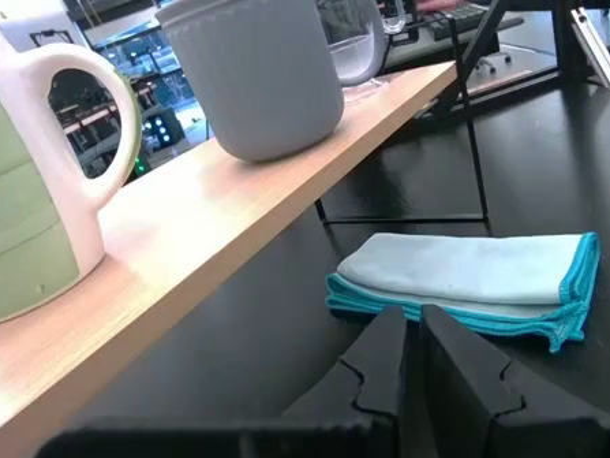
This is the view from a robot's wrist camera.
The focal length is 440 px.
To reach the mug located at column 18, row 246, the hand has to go left.
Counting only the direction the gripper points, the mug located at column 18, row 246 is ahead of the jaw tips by 5.9 cm.
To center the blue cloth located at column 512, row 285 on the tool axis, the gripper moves 8.4 cm right and 6.9 cm down.
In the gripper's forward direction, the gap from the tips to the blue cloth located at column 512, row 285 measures 17.7 cm.
